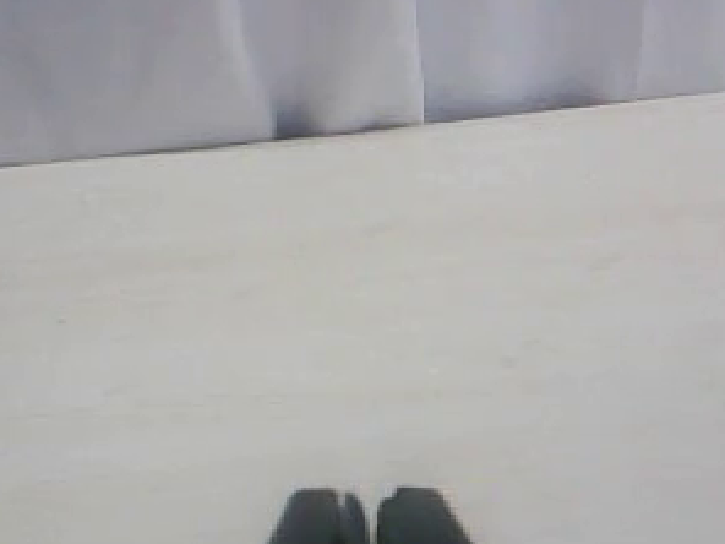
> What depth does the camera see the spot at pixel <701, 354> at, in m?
0.472 metres
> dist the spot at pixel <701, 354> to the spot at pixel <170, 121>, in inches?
13.5 inches
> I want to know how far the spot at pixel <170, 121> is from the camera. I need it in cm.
68.6 centimetres
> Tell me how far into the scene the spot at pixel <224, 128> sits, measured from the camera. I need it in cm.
69.0 centimetres
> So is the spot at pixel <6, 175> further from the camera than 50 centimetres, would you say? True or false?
true
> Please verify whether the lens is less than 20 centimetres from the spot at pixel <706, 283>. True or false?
false
